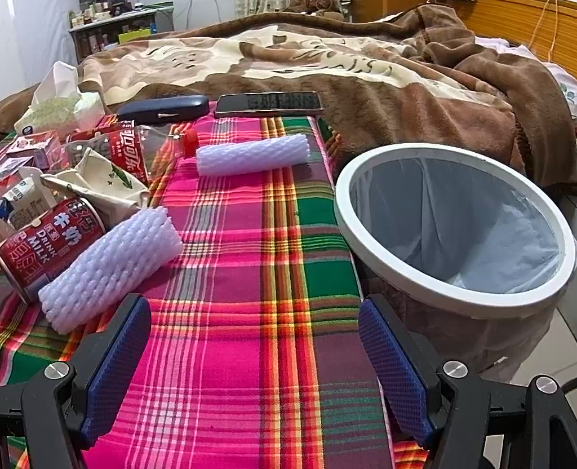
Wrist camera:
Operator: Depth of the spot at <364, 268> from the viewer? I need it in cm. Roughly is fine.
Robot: 25 centimeters
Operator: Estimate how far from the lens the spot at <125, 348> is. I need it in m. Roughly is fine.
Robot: 0.09 meters
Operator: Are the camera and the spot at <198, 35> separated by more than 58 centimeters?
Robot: yes
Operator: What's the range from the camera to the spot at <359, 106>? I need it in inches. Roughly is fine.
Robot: 27 inches
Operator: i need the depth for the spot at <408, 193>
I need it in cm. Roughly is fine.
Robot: 39 centimeters
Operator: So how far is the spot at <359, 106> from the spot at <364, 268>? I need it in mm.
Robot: 520 millimeters
